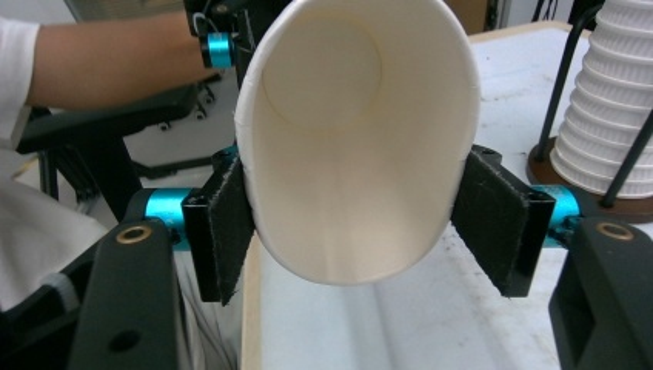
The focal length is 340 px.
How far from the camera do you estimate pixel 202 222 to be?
0.072m

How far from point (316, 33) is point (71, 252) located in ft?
0.987

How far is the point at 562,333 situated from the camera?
0.071 meters

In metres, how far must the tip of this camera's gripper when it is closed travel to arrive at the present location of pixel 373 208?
0.020

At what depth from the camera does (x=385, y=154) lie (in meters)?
0.141

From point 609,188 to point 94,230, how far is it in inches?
17.43

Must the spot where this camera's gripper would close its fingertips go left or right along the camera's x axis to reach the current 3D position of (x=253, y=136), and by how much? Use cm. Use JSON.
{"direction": "left", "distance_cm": 2.7}

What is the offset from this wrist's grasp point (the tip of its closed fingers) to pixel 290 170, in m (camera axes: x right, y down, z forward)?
(-0.023, -0.012, 0.023)

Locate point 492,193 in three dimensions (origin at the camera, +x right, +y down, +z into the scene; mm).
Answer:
(42, 2, 84)

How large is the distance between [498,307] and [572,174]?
0.432 feet

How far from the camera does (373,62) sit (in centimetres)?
14.5

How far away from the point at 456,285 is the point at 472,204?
153 mm

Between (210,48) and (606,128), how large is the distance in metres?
0.258

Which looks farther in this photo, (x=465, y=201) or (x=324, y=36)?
(x=324, y=36)

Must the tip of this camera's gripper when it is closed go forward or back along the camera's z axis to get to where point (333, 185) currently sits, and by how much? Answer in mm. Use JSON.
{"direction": "forward", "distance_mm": 31}

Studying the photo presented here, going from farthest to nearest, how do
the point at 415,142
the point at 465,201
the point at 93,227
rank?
the point at 93,227
the point at 415,142
the point at 465,201

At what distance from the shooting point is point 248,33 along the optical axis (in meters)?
0.159

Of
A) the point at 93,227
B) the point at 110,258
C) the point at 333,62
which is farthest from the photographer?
the point at 93,227

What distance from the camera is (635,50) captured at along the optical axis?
19.6 centimetres

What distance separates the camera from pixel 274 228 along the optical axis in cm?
10.0

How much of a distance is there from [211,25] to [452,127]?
0.431 feet

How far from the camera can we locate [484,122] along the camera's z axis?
0.371 metres

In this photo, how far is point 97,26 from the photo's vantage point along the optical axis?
333 mm

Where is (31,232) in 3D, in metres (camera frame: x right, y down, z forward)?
(-0.251, 0.041, 0.283)

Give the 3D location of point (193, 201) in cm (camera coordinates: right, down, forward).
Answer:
(-2.9, 0.4, 7.3)

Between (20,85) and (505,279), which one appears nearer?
(505,279)

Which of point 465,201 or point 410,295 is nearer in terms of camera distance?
point 465,201
